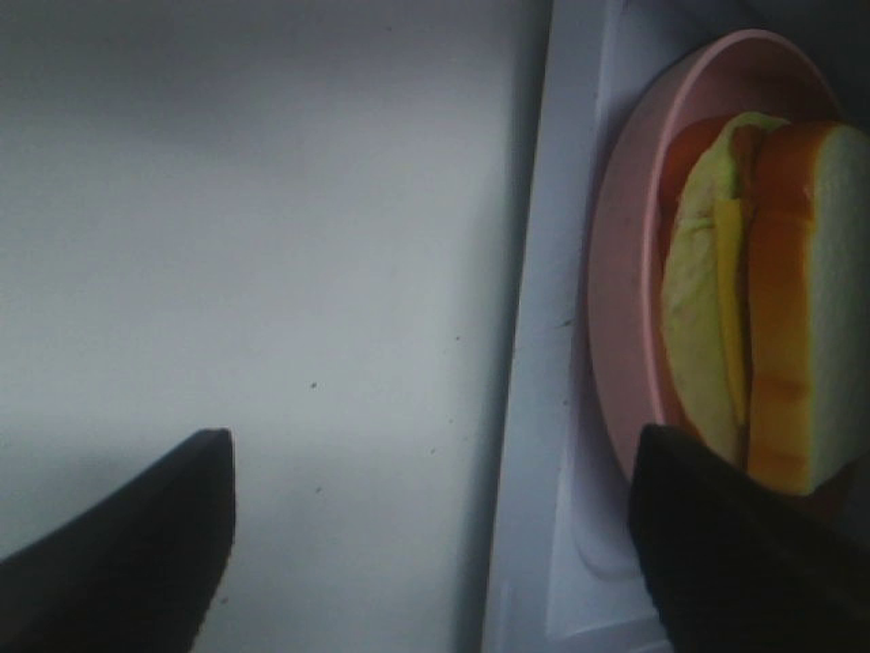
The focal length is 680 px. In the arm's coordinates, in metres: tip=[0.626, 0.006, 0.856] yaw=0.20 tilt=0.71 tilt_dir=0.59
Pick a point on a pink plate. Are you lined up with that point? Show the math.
Pink plate: pixel (753, 71)
Where the gripper would land if lowered straight down: (203, 371)
Gap right in the image ≈ 0.216 m
Gap up in the image ≈ 0.109 m
Image right, in the arm's axes = (cos(yaw), sin(yaw)) = (cos(0.20), sin(0.20)) = (0.980, 0.199)
Image up, in the arm's axes = (-sin(yaw), cos(yaw)) = (-0.199, 0.980)
Move = gap right × image right + gap up × image up = 0.216 × (0.980, 0.199) + 0.109 × (-0.199, 0.980) = (0.190, 0.150) m
Target = tip + move = (0.626, 0.006) + (0.190, 0.150) = (0.816, 0.156) m
Distance to move = √(0.190² + 0.150²) = 0.242 m
Lined up (within 0.02 m)? 0.242 ≥ 0.02, so no
